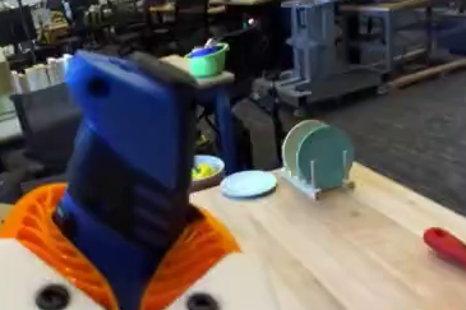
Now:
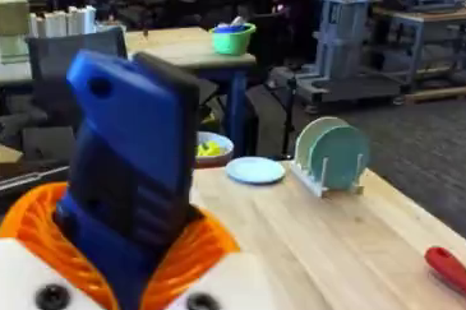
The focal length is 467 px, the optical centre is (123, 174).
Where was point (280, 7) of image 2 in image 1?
[250, 21]
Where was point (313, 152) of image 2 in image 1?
[299, 157]
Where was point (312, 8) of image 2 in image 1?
[280, 17]
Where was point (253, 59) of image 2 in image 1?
[231, 76]
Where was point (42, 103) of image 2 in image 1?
[36, 156]
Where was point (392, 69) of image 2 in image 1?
[370, 60]
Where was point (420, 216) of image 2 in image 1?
[414, 200]
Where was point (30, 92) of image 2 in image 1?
[22, 146]
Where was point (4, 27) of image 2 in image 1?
out of view
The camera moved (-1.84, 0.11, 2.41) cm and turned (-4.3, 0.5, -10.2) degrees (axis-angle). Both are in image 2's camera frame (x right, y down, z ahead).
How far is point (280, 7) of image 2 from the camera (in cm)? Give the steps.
Same point in image 1: (250, 21)
Lens distortion: small
With the camera's turn undone = (250, 21) rotated by (4.3, -0.5, 10.2) degrees = (278, 7)
Parallax in x = 278 - 280 = -2 px, too small to triangulate
Estimated depth ≈ 433.5 cm
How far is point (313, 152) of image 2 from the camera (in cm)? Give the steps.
Same point in image 1: (299, 157)
Lens distortion: small
With the camera's turn undone = (299, 157) rotated by (4.3, -0.5, 10.2) degrees = (298, 153)
Parallax in x = 298 - 313 = -15 px
Pixels from centre = 298 - 123 = 175 px
Depth = (focal length · move right - pixels from centre · move ahead) / parallax = (467 · (-1.84) - 175 · 2.41) / (-15) = (-859.28 - 421.75) / (-15) = -1281.03 / (-15) = 85.4 cm
